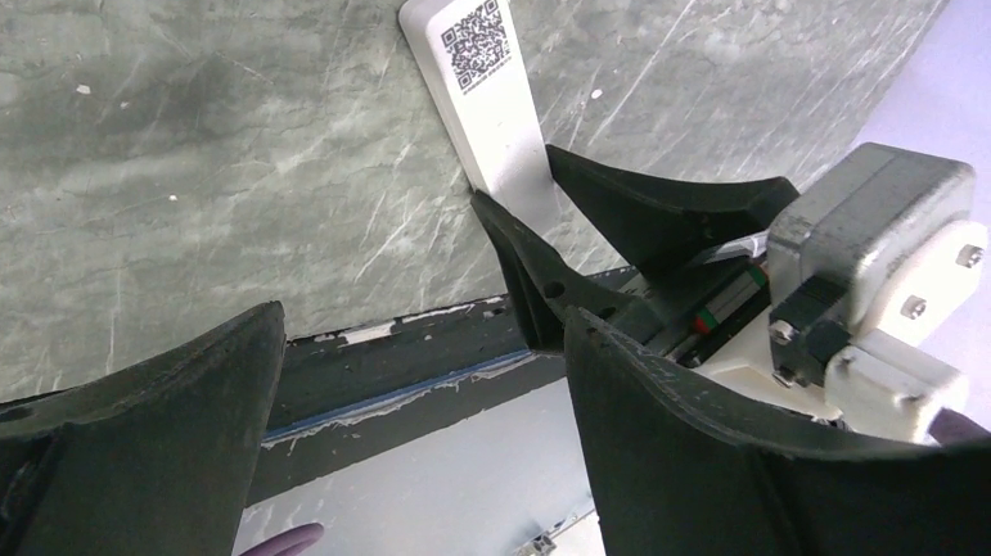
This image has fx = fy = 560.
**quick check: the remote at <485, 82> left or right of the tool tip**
right

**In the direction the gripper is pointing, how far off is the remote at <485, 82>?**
0.106 m

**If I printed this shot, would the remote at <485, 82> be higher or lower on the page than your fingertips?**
higher

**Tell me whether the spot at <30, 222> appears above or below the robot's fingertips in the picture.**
above

